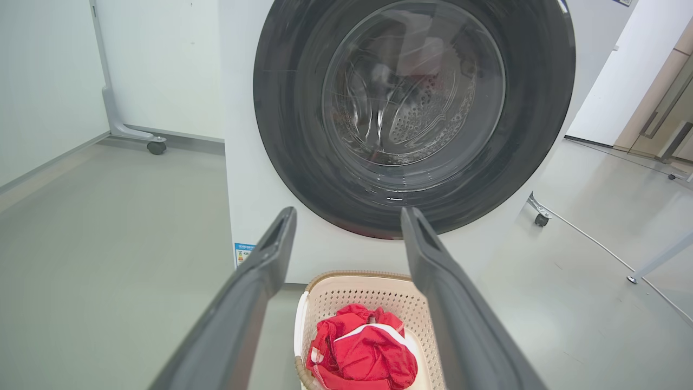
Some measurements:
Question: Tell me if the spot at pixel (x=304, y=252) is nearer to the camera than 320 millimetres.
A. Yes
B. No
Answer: B

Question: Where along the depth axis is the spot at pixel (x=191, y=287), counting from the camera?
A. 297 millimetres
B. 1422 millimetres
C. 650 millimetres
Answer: C

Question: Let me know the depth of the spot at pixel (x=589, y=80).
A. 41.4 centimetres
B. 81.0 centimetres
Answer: A

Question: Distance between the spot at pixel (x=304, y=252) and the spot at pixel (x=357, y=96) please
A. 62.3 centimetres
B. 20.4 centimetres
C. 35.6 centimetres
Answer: C

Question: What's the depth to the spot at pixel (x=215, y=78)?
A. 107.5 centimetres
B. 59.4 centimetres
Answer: A

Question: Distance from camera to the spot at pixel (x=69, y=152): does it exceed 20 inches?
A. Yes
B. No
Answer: A

